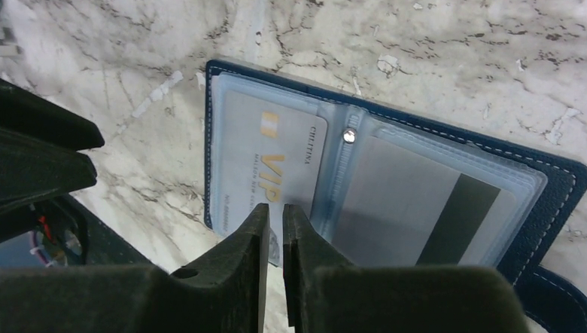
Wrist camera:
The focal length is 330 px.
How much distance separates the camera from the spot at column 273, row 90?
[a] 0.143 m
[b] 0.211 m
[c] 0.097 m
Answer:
a
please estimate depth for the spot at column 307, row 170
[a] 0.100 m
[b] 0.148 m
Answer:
b
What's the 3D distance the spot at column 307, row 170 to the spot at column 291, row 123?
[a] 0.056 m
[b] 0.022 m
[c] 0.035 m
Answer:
b
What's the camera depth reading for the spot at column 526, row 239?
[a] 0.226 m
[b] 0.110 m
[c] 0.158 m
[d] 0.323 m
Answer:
b
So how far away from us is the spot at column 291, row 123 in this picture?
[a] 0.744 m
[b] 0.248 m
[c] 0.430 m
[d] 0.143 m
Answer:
d
